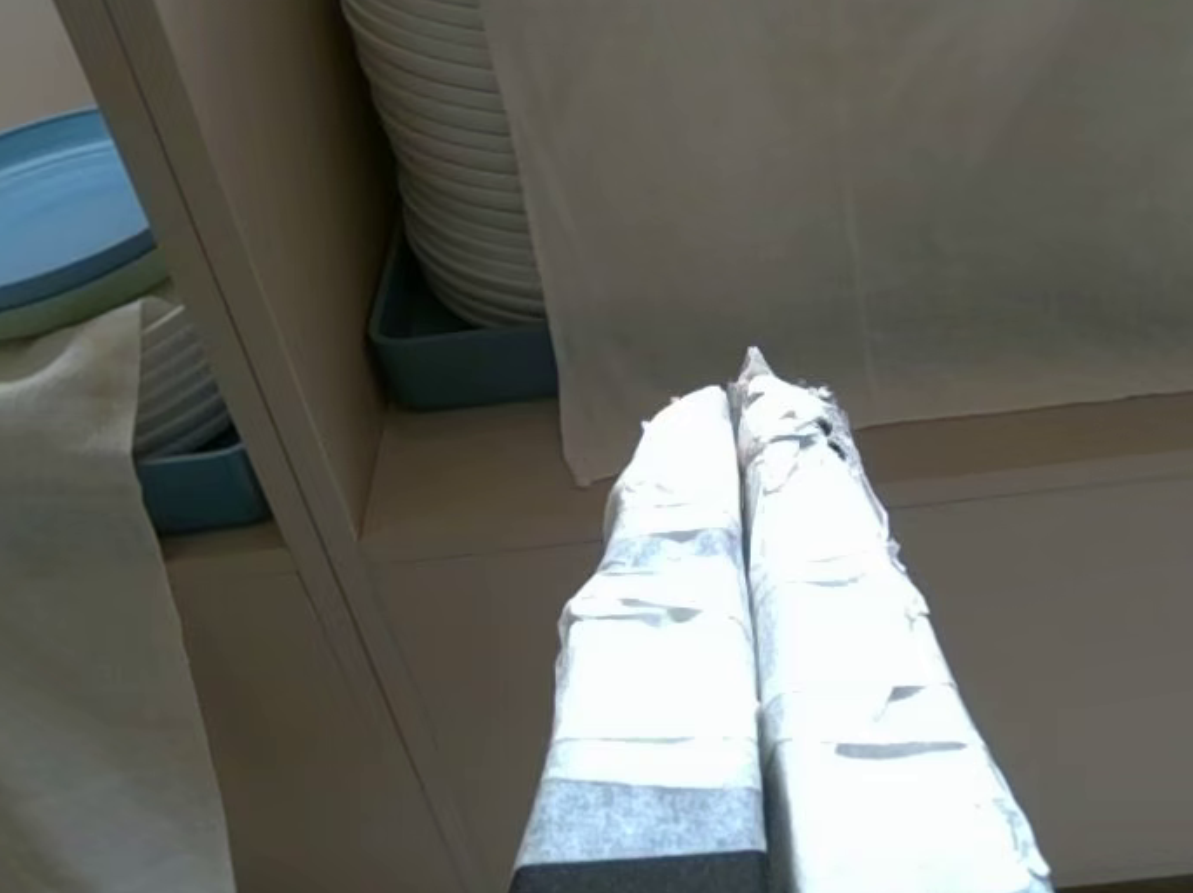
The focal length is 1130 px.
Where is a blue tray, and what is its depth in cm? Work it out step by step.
Location: (446, 350)
Edges: (373, 303), (526, 401)
Apparent size = sqrt((526 - 373)^2 + (401 - 303)^2) = 182 px
Real size ≈ 8.5 cm
Distance from the camera = focal length * real size / apparent size = 1130 * 8.5 / 182 = 52.8 cm
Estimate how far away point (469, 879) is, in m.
0.64
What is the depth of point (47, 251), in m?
0.53
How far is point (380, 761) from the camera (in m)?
0.56
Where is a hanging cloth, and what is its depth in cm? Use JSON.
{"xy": [1092, 108], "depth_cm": 45.2}
